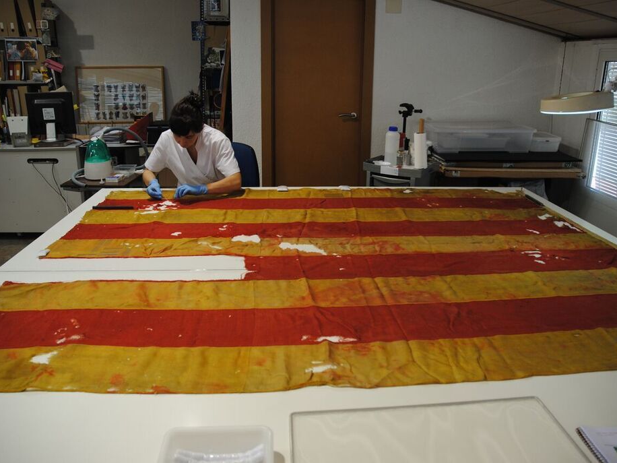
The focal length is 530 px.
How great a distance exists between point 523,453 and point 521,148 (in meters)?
3.06

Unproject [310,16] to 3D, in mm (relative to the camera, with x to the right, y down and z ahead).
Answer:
(14, -1622, 4028)

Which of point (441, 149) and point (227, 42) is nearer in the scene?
point (441, 149)

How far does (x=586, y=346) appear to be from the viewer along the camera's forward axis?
1.41m

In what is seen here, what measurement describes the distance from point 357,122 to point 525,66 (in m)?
1.36

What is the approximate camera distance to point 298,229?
222 cm

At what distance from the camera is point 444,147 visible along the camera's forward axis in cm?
379

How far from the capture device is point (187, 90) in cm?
566

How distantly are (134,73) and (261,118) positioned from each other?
2226mm

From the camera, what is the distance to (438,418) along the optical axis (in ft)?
3.79

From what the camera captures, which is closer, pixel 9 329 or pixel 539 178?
pixel 9 329

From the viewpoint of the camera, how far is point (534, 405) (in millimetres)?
1193

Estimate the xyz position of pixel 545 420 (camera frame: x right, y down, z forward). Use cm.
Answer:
(52, 41, 115)

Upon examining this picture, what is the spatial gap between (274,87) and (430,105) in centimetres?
121

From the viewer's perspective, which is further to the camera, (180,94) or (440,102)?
(180,94)

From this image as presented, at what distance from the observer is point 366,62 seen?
4.04 meters

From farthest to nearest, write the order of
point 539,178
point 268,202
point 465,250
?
point 539,178
point 268,202
point 465,250

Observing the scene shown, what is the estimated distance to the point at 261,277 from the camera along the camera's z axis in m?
1.79

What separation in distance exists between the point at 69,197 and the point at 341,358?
3.68 metres

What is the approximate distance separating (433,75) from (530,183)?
3.62 feet

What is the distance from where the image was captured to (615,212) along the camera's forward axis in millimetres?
3254

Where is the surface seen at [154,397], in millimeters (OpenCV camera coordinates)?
(-349, 377, 1218)

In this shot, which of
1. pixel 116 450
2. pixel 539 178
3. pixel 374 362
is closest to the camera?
pixel 116 450
